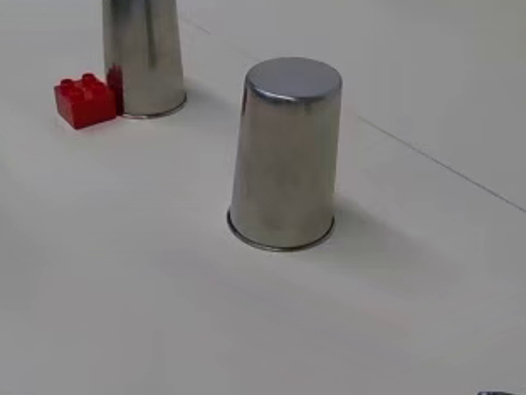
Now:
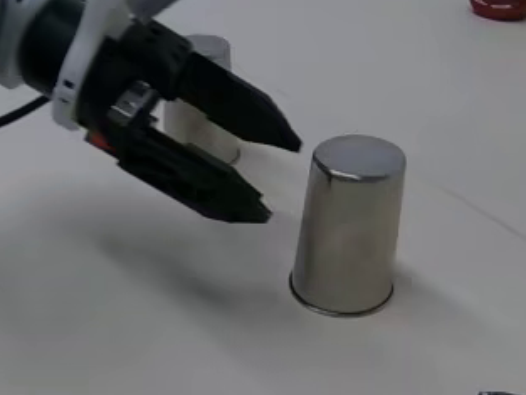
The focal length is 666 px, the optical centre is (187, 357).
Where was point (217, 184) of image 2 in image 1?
moved
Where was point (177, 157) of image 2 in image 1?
moved
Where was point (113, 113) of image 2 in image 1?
moved
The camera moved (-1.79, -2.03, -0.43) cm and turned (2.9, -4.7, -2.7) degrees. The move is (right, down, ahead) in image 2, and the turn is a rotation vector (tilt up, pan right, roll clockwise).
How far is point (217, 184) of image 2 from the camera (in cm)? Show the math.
Match in image 1: it moved, so can't triangulate
Estimated depth ≈ 31.6 cm
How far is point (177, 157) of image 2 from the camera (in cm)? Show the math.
Match in image 1: it moved, so can't triangulate
Estimated depth ≈ 30.9 cm
